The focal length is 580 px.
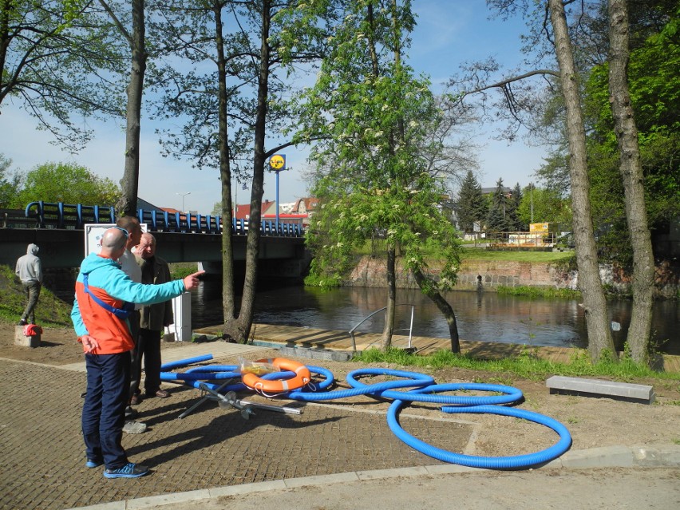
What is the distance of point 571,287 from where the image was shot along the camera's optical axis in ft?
128

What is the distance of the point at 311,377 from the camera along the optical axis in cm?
777

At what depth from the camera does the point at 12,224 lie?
2797 centimetres

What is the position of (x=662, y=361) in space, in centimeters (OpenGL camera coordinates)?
(681, -225, -1216)

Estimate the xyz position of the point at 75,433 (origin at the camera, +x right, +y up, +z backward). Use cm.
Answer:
(-253, -171, -550)

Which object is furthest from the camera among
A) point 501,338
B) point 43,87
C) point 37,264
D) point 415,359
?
point 501,338

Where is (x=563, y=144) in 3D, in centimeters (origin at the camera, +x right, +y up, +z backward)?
(1332, 655, -3422)

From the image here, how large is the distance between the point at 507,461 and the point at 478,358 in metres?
9.64

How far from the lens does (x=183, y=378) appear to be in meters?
7.16

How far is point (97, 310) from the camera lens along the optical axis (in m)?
4.43

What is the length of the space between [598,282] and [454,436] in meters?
6.39

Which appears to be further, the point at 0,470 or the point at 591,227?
the point at 591,227

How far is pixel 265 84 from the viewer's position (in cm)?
1495

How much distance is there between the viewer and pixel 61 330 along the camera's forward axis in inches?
518

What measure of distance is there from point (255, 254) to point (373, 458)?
36.4 ft

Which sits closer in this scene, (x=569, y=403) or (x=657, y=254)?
(x=569, y=403)

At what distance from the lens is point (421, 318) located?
2775 cm

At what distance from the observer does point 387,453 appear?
5.02 meters

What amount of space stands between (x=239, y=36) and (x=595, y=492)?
14592 millimetres

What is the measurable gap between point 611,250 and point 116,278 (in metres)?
36.3

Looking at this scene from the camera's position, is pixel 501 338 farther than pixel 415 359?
Yes

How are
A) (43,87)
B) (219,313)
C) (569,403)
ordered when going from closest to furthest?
(569,403), (43,87), (219,313)

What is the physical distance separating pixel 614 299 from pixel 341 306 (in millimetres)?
16818
